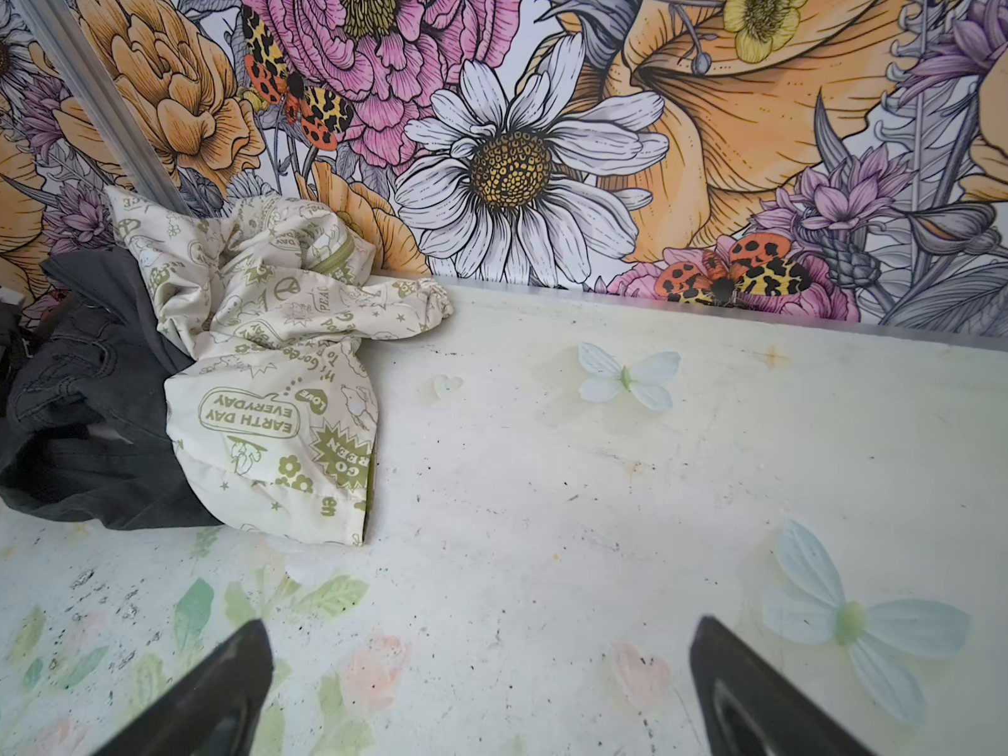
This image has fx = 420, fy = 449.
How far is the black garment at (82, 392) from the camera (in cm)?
42.8
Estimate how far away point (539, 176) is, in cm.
48.6
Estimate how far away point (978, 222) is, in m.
0.372
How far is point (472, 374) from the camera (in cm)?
46.6
